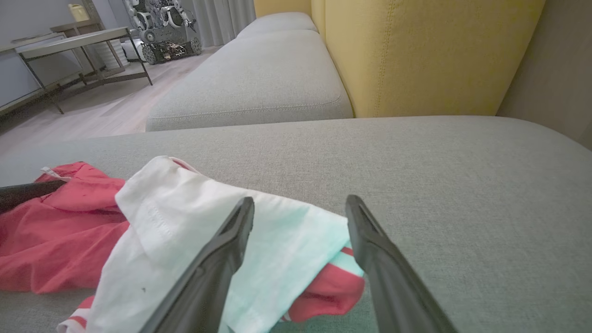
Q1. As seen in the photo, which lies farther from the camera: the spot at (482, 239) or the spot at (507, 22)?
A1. It would be the spot at (507, 22).

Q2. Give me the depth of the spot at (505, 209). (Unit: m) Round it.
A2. Depth: 0.21 meters.

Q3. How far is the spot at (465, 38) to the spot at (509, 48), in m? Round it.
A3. About 0.10 meters.

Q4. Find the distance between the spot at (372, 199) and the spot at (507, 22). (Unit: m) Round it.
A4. Approximately 0.45 meters.

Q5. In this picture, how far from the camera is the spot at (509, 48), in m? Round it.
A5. It's about 0.43 meters away.

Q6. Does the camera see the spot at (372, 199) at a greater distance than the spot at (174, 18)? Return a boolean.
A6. false

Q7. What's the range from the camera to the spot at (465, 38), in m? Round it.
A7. That's 0.42 meters.

